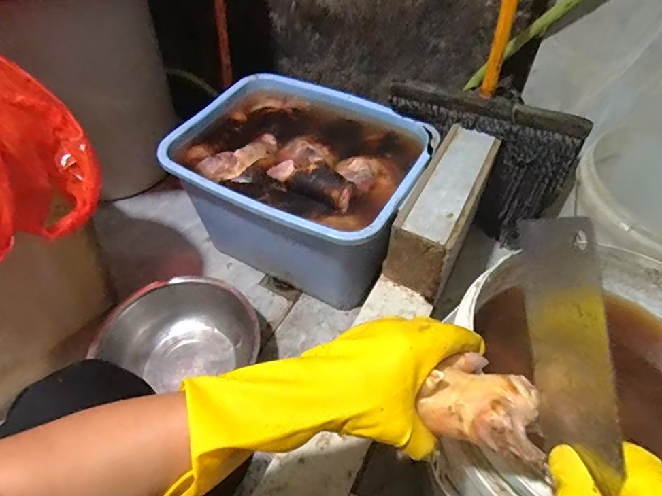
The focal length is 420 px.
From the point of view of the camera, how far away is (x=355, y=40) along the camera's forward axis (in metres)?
1.02

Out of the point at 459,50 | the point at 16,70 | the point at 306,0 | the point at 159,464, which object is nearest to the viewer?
the point at 159,464

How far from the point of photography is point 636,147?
0.81m

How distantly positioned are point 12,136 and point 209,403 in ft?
1.95

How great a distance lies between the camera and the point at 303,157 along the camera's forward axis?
2.698 feet

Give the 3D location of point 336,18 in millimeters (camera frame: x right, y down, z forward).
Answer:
(13, -556, 1015)

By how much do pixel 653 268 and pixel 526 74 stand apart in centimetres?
54.4

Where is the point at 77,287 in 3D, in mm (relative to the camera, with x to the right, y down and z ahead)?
(-493, 77, 816)

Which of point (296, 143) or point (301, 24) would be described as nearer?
point (296, 143)

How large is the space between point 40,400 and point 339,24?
0.98 meters

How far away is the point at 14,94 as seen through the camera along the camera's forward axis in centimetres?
61.2

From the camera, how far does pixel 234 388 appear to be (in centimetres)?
30.2

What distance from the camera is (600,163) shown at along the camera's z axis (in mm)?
806

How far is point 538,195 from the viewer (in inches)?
34.14

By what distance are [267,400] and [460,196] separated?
1.689ft

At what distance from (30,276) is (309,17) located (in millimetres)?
836

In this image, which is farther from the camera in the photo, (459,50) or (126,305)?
(459,50)

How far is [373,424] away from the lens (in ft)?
0.98

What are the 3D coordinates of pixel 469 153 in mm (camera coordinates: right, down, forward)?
(252, -172, 766)

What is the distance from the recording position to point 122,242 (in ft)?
3.60

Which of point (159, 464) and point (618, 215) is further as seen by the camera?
point (618, 215)

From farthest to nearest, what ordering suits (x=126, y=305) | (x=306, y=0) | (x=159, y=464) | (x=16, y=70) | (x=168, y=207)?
(x=168, y=207), (x=306, y=0), (x=126, y=305), (x=16, y=70), (x=159, y=464)

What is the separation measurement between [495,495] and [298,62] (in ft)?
3.43
